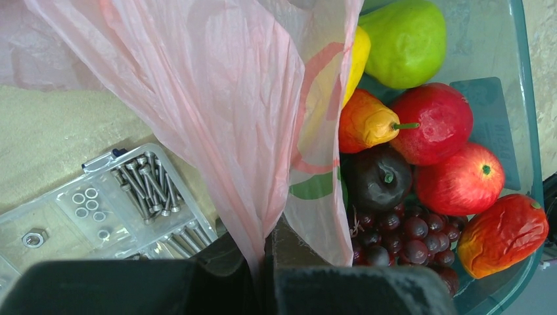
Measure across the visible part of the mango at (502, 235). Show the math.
Actual size ≈ 10.0 cm
Edges: (463, 265), (540, 207)
Size in the image = sqrt((540 - 463)^2 + (265 - 207)^2) = 96 px
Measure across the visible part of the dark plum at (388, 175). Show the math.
Actual size ≈ 6.0 cm
Edges: (348, 189), (411, 168)
Size in the image = sqrt((411 - 348)^2 + (189 - 168)^2) = 66 px
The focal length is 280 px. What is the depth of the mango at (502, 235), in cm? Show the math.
Depth = focal length * actual size / size in the image = 280 * 10.0 / 96 = 29.2 cm
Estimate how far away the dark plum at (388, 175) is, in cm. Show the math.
Depth = focal length * actual size / size in the image = 280 * 6.0 / 66 = 25.5 cm
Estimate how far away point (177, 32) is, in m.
0.12
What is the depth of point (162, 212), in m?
0.24
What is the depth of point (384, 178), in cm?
24.5
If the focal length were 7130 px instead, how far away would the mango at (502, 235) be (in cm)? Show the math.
Depth = focal length * actual size / size in the image = 7130 * 10.0 / 96 = 742.7 cm
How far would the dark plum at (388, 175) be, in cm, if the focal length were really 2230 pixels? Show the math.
Depth = focal length * actual size / size in the image = 2230 * 6.0 / 66 = 202.7 cm
